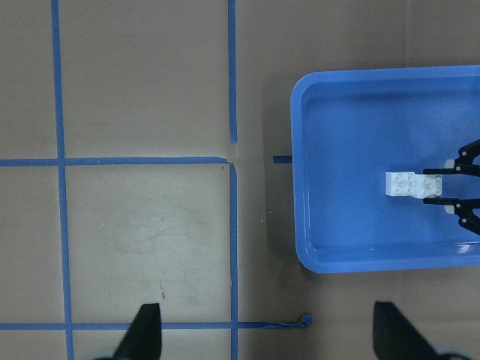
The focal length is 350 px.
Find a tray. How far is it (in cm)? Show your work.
Position in the image: (364, 124)
Endpoints: (384, 69), (391, 269)
Size in the image = √((391 − 384)² + (269 − 69)²) = 200 px
True size ≈ 26.6 cm
Depth = focal length × true size / size in the image = 350 × 26.6 / 200 = 46.5 cm
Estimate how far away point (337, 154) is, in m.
0.49
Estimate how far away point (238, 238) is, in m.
0.50
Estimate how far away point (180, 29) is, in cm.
47.6
